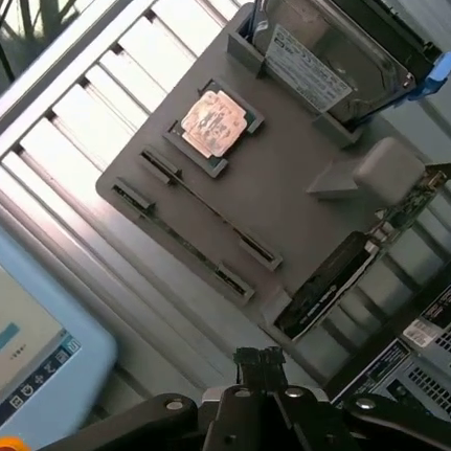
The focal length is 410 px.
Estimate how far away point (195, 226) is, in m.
0.35
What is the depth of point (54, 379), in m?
0.32
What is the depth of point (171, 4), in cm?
34.5
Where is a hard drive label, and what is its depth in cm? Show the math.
Position in the image: (290, 59)
Edge pixels: (270, 42), (337, 102)
Apparent size = √((337 - 270)² + (102 - 42)²) = 90 px
Actual size ≈ 6.2 cm
Distance from the camera = focal length × actual size / apparent size = 410 × 6.2 / 90 = 28.2 cm
